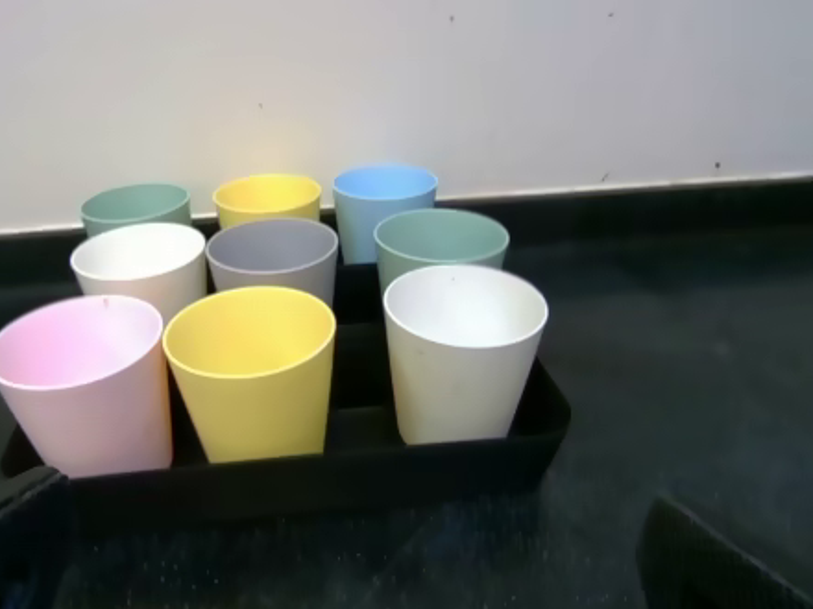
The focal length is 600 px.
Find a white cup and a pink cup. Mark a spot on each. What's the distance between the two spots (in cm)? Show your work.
White cup: pixel (462, 351), depth: about 24.2 cm
Pink cup: pixel (84, 386), depth: about 23.0 cm
Gap across the image: about 14.9 cm
Depth gap = 24.2 - 23.0 = 1.2 cm
Total distance = sqrt(gap across the image^2 + depth gap^2) = sqrt(14.9^2 + 1.2^2) = 14.9 cm
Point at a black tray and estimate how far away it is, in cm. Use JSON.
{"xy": [302, 484], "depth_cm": 26.8}
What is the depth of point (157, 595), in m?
0.25
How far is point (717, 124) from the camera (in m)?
0.49
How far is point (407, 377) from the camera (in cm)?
26.8
